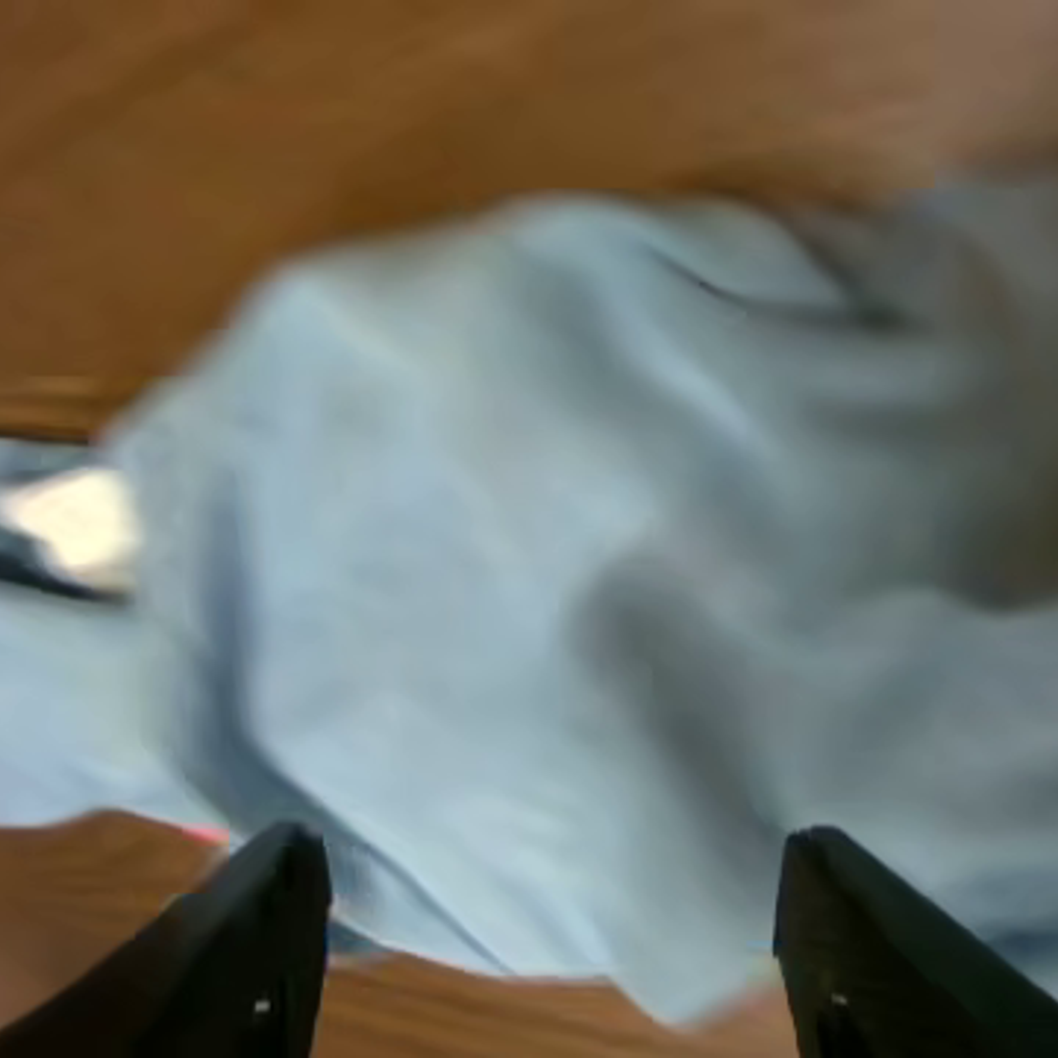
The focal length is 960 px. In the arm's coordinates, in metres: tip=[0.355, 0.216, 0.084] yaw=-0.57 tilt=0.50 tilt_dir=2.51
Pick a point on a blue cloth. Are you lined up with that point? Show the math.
Blue cloth: pixel (680, 589)
Going straight down, the gripper lands at: (768, 588)
Gap right in the image ≈ -0.014 m
Gap up in the image ≈ -0.003 m
Image right, in the arm's axes = (cos(yaw), sin(yaw)) = (cos(-0.57), sin(-0.57)) = (0.842, -0.540)
Image up, in the arm's axes = (-sin(yaw), cos(yaw)) = (0.540, 0.842)
Move = gap right · image right + gap up · image up = -0.014 · (0.842, -0.540) + (-0.003) · (0.540, 0.842) = (-0.013, 0.005) m
Target = tip + move = (0.355, 0.216) + (-0.013, 0.005) = (0.342, 0.221) m
Length of the move = √((-0.013)² + 0.005²) = 0.014 m
Lined up (within 0.02 m)? 0.014 < 0.02, so yes
